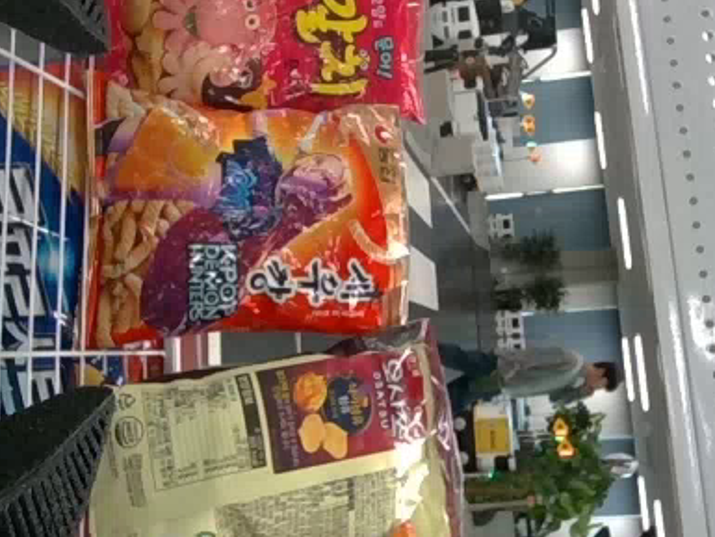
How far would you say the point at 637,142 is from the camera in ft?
1.56

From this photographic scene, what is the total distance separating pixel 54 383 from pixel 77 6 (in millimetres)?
385

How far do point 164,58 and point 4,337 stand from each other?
199 mm

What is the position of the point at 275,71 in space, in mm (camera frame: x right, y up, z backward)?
(-55, 134, -493)

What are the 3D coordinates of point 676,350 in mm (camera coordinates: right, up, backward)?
(203, -52, -459)

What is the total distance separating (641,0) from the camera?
0.48 m

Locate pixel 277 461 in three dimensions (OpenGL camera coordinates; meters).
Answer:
(-0.046, -0.112, -0.437)

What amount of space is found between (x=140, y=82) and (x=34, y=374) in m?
0.20

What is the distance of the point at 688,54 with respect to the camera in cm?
47.1

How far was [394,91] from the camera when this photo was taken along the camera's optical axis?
52.1cm

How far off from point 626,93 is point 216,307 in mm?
304

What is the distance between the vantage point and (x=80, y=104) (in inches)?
17.67

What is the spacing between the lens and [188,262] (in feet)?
1.47

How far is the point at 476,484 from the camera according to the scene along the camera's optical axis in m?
7.42

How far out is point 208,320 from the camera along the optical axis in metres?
0.46

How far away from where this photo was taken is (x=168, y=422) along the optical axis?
0.42m

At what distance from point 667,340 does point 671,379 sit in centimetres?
2.5

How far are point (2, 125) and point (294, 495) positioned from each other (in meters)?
0.27
